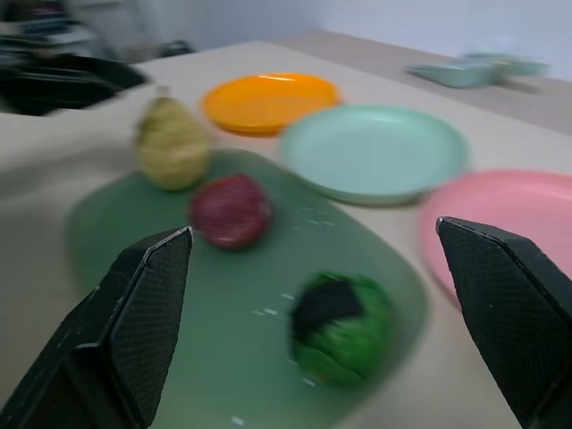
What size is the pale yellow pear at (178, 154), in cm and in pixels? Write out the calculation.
Actual size ≈ 7.3 cm
Edge pixels: (143, 119), (200, 176)
Apparent size = √((200 - 143)² + (176 - 119)²) = 81 px
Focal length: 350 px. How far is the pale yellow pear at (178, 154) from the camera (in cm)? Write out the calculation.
Depth = focal length × actual size / apparent size = 350 × 7.3 / 81 = 31.5 cm
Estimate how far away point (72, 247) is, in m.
0.301
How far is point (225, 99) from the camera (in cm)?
54.2
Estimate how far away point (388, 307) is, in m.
0.188
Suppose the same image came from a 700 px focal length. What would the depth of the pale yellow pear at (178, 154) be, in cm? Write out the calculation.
Depth = focal length × actual size / apparent size = 700 × 7.3 / 81 = 63.1 cm
